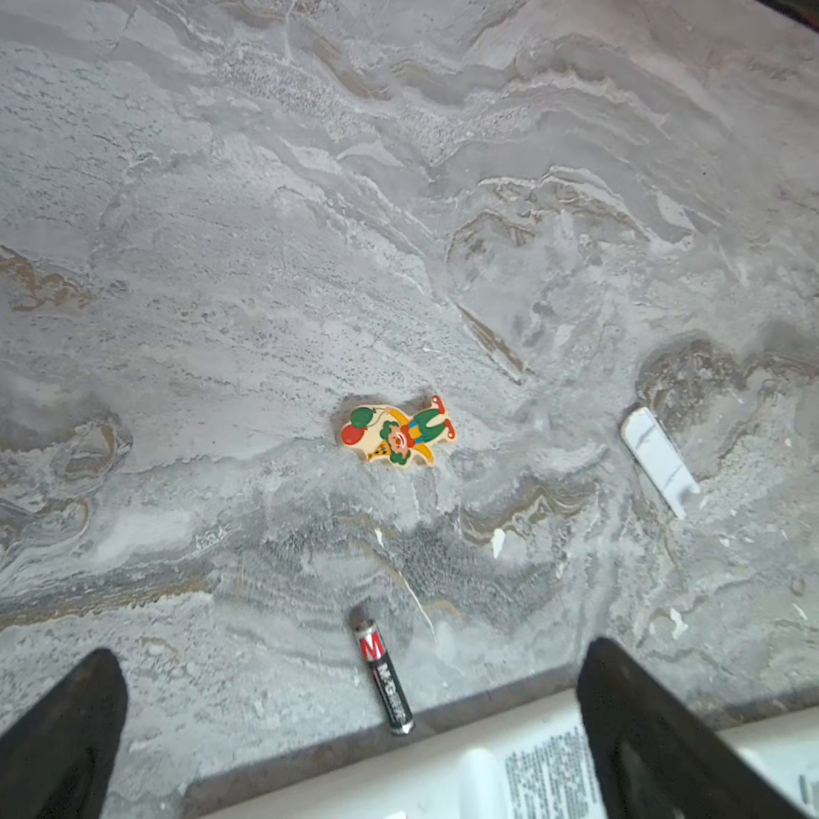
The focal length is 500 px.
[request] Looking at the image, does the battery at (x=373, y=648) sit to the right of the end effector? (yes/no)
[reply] Yes
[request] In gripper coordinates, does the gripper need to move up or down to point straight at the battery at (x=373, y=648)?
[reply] Down
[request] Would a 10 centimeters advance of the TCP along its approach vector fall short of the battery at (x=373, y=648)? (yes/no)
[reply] No
